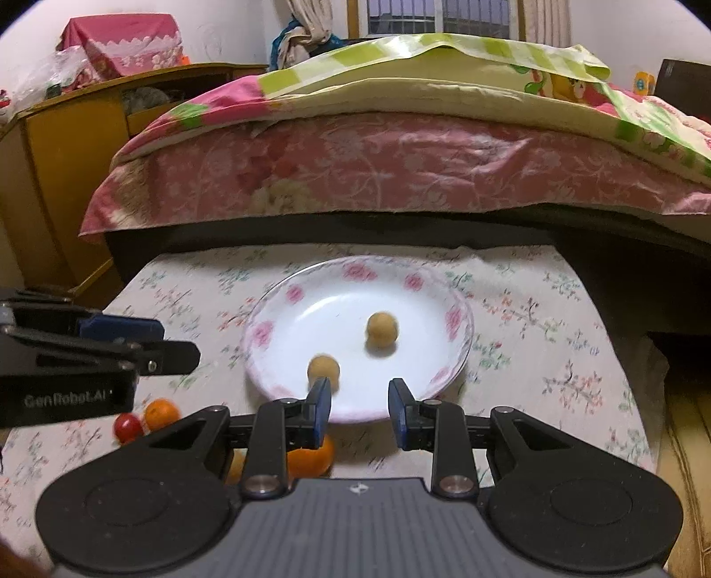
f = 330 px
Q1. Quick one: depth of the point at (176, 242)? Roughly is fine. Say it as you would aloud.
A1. seventeen inches

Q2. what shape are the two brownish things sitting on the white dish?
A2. roundish, like little balls

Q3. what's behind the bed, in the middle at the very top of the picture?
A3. a window with bars

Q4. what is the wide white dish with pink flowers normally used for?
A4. it's used for holding or serving food.

